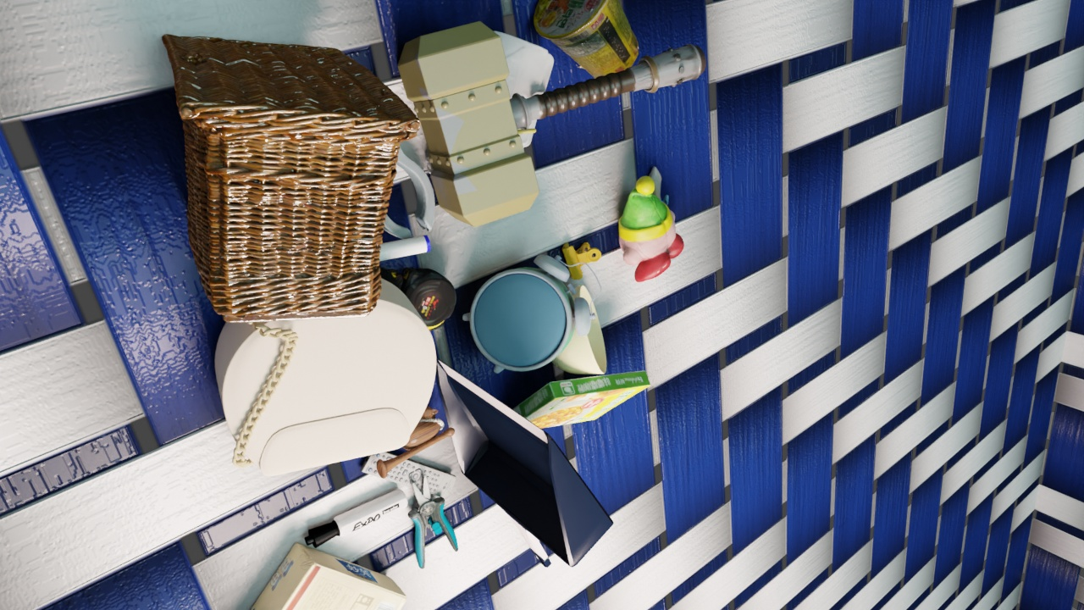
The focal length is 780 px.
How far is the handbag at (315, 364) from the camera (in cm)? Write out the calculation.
Edge pixels: (220, 400), (435, 351)
True span across the view ≈ 22.4 cm
Span in the image = sqrt((435 - 220)^2 + (400 - 351)^2) = 221 px
Depth = focal length * true span / span in the image = 780 * 22.4 / 221 = 79.1 cm
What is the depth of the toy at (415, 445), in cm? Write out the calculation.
Edge pixels: (378, 474), (451, 428)
True span across the view ≈ 10.3 cm
Span in the image = sqrt((451 - 378)^2 + (474 - 428)^2) = 86 px
Depth = focal length * true span / span in the image = 780 * 10.3 / 86 = 93.4 cm
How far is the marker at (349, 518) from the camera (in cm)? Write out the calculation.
Edge pixels: (305, 541), (405, 497)
True span across the view ≈ 13.1 cm
Span in the image = sqrt((405 - 305)^2 + (541 - 497)^2) = 109 px
Depth = focal length * true span / span in the image = 780 * 13.1 / 109 = 93.7 cm
